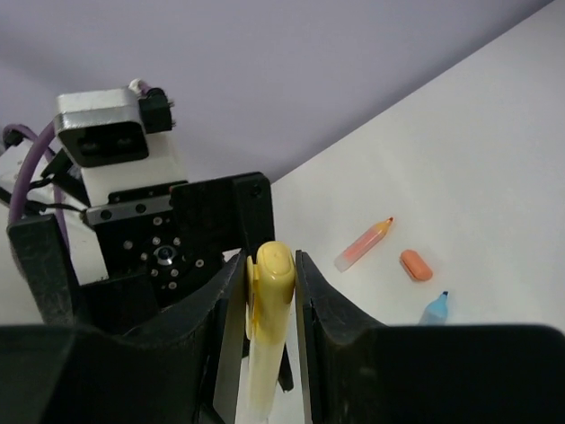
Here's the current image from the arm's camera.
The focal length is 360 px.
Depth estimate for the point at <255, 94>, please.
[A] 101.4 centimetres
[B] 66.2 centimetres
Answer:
B
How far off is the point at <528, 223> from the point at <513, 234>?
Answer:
2.0 centimetres
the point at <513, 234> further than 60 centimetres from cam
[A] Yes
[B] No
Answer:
B
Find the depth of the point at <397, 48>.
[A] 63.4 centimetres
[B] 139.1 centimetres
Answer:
A
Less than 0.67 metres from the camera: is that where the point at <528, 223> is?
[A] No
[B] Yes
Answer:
B
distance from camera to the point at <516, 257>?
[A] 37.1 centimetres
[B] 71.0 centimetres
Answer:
A
